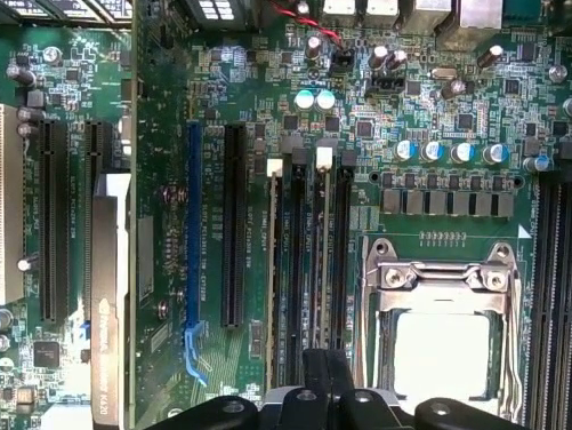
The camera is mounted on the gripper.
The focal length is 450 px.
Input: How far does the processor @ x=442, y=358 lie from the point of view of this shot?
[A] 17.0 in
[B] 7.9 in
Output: [B]
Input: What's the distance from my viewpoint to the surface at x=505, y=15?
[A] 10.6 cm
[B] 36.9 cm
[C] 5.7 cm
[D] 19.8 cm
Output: [D]
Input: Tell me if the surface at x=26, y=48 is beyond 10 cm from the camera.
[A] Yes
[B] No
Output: [A]
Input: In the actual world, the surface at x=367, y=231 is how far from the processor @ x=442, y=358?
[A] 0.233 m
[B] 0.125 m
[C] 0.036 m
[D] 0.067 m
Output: [D]
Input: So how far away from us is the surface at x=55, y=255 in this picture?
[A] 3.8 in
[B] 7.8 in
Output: [B]
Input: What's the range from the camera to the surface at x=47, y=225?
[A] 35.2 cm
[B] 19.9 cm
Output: [B]
